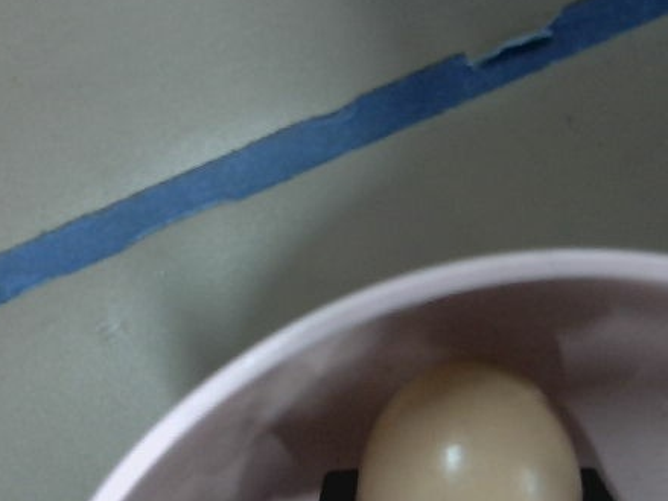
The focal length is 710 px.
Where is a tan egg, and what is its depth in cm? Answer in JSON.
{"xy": [469, 478], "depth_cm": 12.6}
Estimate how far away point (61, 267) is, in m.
0.151
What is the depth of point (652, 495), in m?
0.165
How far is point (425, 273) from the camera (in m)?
0.155
